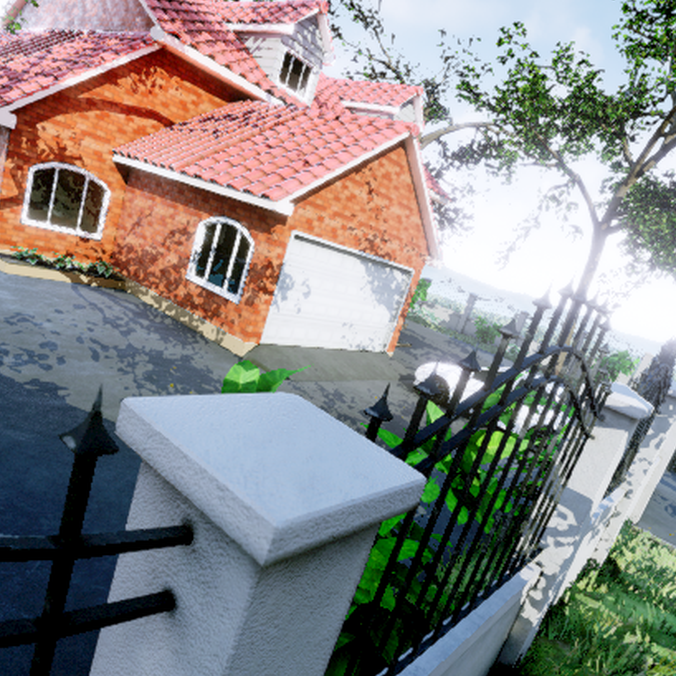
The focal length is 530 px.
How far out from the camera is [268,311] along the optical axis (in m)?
11.6

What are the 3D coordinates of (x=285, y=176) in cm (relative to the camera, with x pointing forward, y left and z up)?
(1114, 108, 327)

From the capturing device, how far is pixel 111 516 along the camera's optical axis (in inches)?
185

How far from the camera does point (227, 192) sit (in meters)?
11.2

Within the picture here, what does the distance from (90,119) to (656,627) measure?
14894mm

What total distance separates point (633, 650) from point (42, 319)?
1001 centimetres

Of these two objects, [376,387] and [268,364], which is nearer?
[268,364]

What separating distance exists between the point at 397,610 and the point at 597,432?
2287mm

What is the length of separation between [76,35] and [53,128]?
16.6 ft

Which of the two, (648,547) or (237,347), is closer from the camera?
(648,547)

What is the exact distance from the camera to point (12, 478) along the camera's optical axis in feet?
15.7

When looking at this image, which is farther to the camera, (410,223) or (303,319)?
(410,223)

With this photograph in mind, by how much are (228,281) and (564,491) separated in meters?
10.4

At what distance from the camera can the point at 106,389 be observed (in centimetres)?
749

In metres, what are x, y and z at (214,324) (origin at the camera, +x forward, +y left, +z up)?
(12.06, 2.81, 0.26)

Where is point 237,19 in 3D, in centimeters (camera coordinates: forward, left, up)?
(1789, 324, 1016)

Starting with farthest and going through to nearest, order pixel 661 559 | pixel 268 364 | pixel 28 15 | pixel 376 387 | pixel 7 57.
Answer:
pixel 28 15 > pixel 7 57 > pixel 376 387 > pixel 268 364 > pixel 661 559

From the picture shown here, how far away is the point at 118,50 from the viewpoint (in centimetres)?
1323

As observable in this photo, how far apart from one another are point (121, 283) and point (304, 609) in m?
14.6

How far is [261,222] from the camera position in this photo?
37.0ft

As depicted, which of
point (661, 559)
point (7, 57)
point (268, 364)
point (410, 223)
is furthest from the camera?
point (7, 57)

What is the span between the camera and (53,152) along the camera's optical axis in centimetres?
1301

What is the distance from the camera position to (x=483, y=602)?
300 cm
